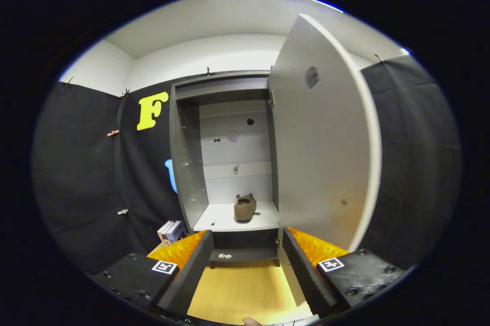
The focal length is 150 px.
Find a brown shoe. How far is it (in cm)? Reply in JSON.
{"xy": [245, 207], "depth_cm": 57.4}
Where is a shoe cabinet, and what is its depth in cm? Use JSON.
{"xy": [188, 172], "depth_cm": 56.7}
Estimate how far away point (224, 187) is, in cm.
78.9
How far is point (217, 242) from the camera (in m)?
0.660
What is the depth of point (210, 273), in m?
0.547
